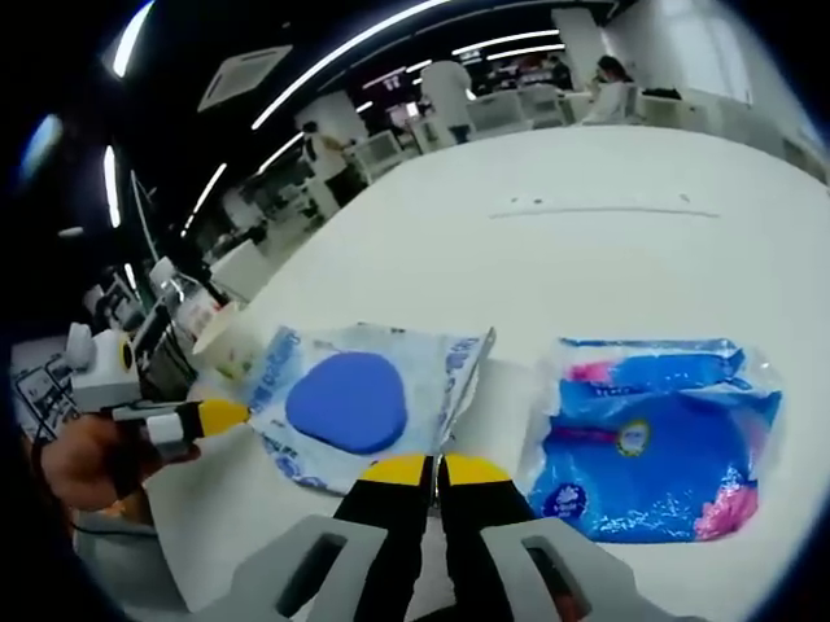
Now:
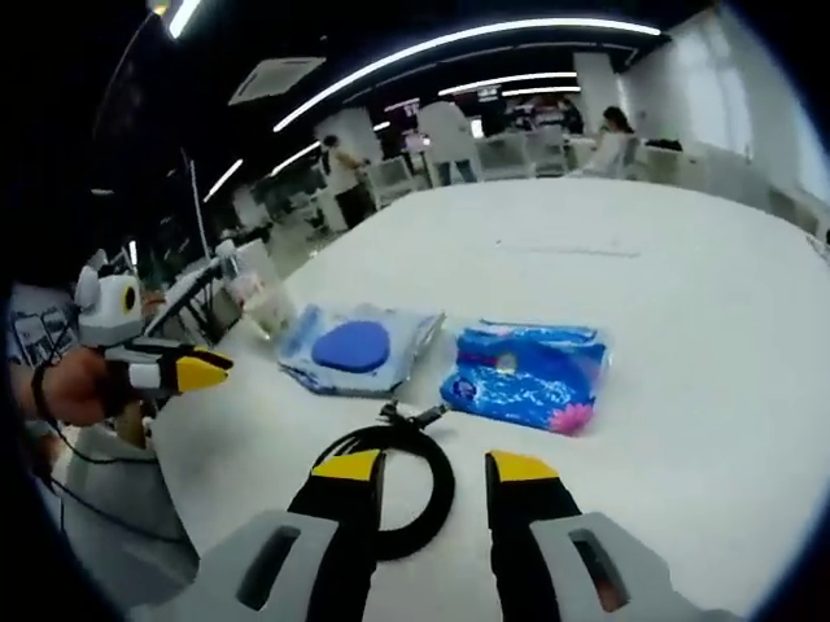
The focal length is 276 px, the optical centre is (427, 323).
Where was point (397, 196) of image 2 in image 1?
[387, 170]
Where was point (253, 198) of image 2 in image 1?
[243, 199]
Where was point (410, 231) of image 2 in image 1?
[410, 201]
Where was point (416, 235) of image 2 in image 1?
[420, 205]
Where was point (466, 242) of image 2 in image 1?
[491, 206]
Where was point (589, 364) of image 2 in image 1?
[752, 421]
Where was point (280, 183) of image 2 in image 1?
[269, 179]
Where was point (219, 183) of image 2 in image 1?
[207, 190]
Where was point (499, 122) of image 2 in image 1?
[487, 84]
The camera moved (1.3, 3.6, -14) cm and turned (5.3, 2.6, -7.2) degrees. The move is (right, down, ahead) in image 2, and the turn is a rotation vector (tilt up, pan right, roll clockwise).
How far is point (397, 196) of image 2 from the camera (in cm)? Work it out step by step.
Match in image 1: (387, 170)
Lens distortion: too large to triangulate
Depth ≈ 274.0 cm
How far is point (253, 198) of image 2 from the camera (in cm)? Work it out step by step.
Match in image 1: (243, 199)
Lens distortion: too large to triangulate
Depth ≈ 361.4 cm
